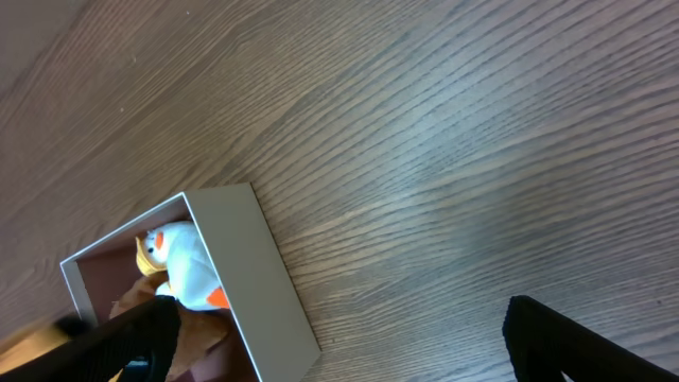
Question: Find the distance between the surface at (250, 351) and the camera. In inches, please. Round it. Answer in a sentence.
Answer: From the viewpoint of this photo, the surface at (250, 351) is 11 inches away.

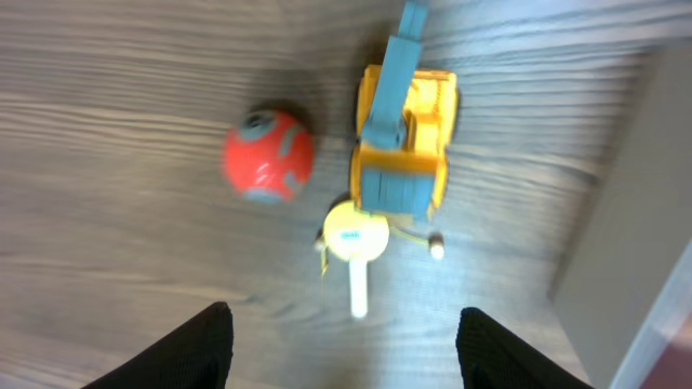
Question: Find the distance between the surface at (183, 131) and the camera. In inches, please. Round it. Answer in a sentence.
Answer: From the viewpoint of this photo, the surface at (183, 131) is 11 inches away.

